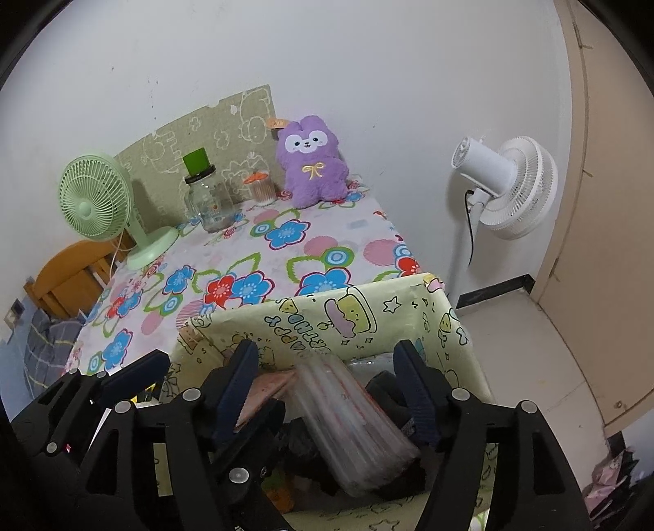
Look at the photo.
**Can you tell how far pixel 283,362 is from the camera (centimetres)? Tell me briefly.**
In camera coordinates, pixel 283,362 has a depth of 20.6 centimetres.

**In this picture, how far from the camera is pixel 407,123 (centimetres)? Tell me briefly.**
The distance between the lens and pixel 407,123 is 53.3 centimetres.

**Which of these is closer to the viewer: pixel 424,211 or pixel 289,217? Tell me briefly.**
Weighing pixel 424,211 against pixel 289,217 for camera distance, the nearer is pixel 289,217.

**Is the separation between pixel 407,74 and the camera under 20 centimetres?**
No

**how far pixel 283,362 from pixel 424,211
(in centimetres) Tell me briefly.**
Taking depth into account, pixel 283,362 and pixel 424,211 are 67.0 centimetres apart.

**between pixel 431,420 and pixel 195,127 which is further from camera
Tell me briefly.**
Between pixel 431,420 and pixel 195,127, the object deeper in the scene is pixel 195,127.

**How far are pixel 407,74 and pixel 195,127 from each other (centimetres)? Tell me briefly.**
From pixel 407,74 to pixel 195,127 it is 53.9 centimetres.

**What's the distance between pixel 431,420 and pixel 289,217 (centimetres)? Tell me briefly.**
The direct distance between pixel 431,420 and pixel 289,217 works out to 46.2 centimetres.

